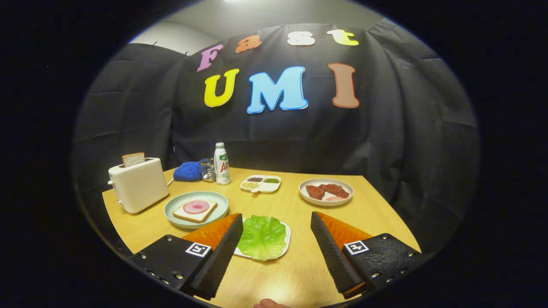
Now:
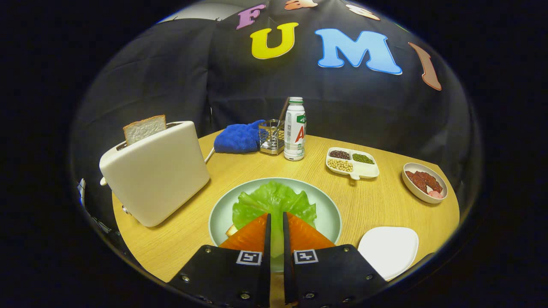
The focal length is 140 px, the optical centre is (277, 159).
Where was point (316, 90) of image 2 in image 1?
[244, 133]
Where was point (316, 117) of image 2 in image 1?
[245, 154]
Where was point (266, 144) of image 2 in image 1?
[206, 175]
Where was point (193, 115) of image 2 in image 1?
[160, 152]
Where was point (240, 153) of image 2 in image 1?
[189, 181]
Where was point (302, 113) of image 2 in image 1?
[223, 153]
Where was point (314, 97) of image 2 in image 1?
[243, 139]
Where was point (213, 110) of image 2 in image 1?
[175, 149]
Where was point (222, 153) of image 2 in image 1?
[178, 181]
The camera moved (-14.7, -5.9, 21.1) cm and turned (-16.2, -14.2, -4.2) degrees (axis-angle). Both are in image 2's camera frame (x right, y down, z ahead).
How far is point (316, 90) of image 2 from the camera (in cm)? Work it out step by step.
Match in image 1: (244, 133)
Lens distortion: too large to triangulate
Estimated depth ≈ 51.9 cm
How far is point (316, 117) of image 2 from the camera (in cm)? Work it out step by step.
Match in image 1: (245, 154)
Lens distortion: too large to triangulate
Estimated depth ≈ 57.9 cm
